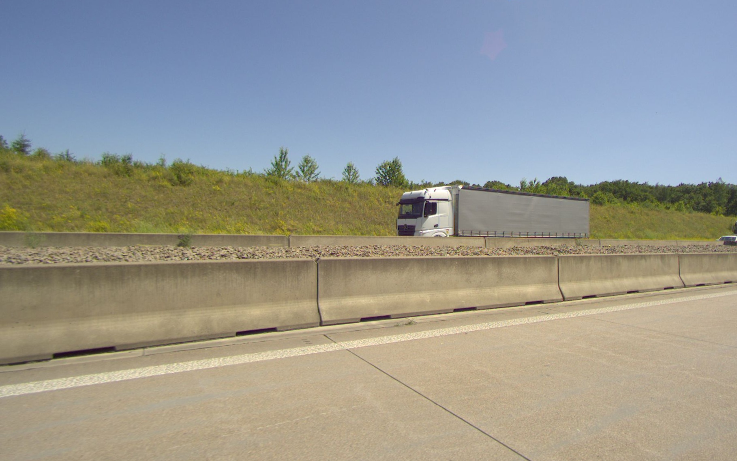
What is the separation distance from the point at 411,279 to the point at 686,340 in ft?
13.8

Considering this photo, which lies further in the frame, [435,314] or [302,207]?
[302,207]

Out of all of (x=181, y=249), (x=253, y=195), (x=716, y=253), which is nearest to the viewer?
(x=181, y=249)

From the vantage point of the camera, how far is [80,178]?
27.9m

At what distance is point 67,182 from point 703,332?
33.1 meters

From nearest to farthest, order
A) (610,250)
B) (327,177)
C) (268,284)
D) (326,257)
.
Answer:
(268,284)
(326,257)
(610,250)
(327,177)

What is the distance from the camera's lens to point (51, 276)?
4.73 m

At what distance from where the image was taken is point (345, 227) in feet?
108

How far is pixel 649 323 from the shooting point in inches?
266

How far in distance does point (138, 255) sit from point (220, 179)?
27.9 metres

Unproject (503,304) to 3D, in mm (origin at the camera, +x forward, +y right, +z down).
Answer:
(8306, 2845, 1499)

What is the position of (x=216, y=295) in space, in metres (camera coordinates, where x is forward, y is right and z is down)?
(5.64, -2.13, 0.87)

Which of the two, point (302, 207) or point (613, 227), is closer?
point (302, 207)

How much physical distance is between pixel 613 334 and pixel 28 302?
24.9 ft

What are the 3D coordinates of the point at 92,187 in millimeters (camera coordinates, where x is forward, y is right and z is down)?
(27282, -18472, -2795)

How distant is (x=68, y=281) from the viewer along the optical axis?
4.80 meters

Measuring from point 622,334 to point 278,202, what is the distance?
29.3 metres

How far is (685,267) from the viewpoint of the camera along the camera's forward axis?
498 inches

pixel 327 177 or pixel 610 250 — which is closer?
pixel 610 250

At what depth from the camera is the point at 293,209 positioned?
107ft

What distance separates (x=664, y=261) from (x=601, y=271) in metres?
3.52

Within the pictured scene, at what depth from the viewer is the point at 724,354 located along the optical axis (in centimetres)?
498

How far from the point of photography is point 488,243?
11.9 m
